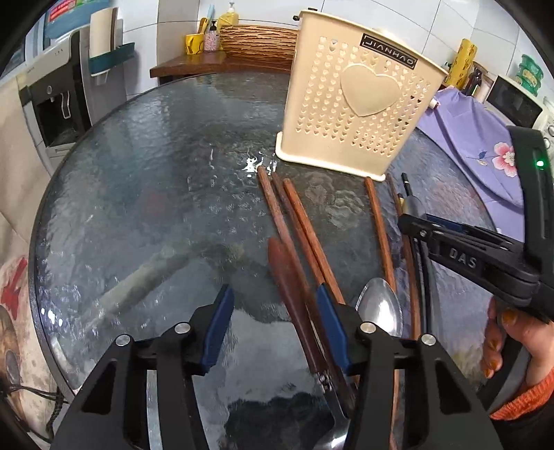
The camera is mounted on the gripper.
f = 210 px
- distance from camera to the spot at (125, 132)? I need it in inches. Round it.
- Roughly 9 inches
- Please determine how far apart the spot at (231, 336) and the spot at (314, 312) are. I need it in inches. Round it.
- Roughly 2 inches
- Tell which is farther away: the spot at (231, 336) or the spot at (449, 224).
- The spot at (449, 224)
